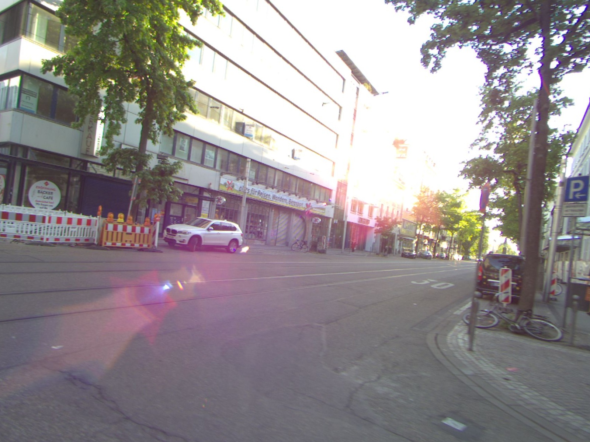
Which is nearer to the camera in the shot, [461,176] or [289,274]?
[289,274]

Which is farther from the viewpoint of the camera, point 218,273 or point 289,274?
point 289,274

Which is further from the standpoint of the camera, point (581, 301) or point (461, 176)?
point (461, 176)

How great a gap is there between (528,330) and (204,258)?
11.9 m

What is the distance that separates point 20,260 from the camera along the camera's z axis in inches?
341

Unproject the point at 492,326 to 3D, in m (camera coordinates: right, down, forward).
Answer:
(4.17, 2.16, 7.86)

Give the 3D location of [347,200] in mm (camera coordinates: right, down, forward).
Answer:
(6524, -2436, 46361)

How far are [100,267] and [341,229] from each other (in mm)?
41241

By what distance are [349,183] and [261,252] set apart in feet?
82.0

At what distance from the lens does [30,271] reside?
7.47 meters

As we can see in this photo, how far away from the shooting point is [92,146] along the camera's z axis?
1792cm

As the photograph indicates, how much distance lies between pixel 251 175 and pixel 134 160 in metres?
13.5

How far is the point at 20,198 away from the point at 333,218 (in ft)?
112

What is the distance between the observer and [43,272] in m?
7.63

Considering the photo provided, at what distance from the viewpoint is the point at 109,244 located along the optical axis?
13852 millimetres

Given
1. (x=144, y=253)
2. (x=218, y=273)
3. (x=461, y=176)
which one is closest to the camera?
(x=218, y=273)

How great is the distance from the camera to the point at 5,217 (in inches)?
474

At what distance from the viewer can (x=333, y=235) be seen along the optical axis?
4700 cm

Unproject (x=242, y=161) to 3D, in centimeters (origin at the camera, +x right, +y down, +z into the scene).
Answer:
(-442, -480, 3041)

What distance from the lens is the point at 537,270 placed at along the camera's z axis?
835cm

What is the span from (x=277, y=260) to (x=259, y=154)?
42.2 ft

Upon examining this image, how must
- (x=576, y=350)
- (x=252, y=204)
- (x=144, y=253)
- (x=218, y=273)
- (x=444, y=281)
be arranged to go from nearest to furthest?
1. (x=576, y=350)
2. (x=218, y=273)
3. (x=144, y=253)
4. (x=444, y=281)
5. (x=252, y=204)

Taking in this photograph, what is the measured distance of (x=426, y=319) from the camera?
8388 mm
